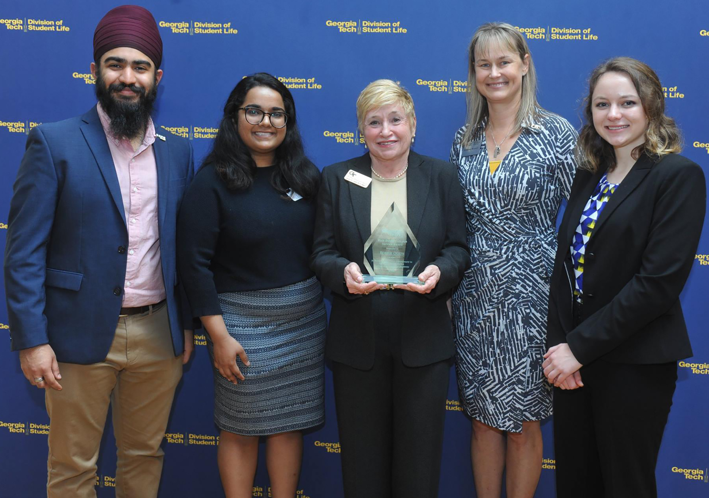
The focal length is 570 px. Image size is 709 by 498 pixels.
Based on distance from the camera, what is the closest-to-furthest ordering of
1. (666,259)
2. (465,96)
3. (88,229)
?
(666,259), (88,229), (465,96)

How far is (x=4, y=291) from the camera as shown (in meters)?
3.04

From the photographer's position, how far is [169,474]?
3240mm

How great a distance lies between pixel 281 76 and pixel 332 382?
1628 millimetres

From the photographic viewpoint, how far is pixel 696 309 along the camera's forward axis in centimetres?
292

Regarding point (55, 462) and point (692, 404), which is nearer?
point (55, 462)

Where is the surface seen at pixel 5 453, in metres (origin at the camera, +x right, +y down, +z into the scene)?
(-1.99, 1.17, 3.25)

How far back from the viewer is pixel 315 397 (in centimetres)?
253

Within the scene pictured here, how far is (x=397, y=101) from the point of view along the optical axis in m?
2.20

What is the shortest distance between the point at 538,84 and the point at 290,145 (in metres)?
1.34

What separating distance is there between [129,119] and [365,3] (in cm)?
137

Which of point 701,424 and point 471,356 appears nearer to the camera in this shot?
point 471,356

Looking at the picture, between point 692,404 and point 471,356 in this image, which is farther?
point 692,404

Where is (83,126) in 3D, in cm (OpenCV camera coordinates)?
(-106, -48, 224)

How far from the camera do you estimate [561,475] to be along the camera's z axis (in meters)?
2.08

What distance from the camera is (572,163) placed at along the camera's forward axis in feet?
7.66

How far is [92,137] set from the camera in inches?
87.7

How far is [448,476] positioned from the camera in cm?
314

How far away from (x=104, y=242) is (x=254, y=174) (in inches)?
25.4

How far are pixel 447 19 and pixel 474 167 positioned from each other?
94 cm

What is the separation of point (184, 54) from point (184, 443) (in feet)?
7.01

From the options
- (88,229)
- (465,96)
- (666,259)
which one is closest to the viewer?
(666,259)

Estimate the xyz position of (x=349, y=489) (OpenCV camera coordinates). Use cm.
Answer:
(-2, 96, 228)
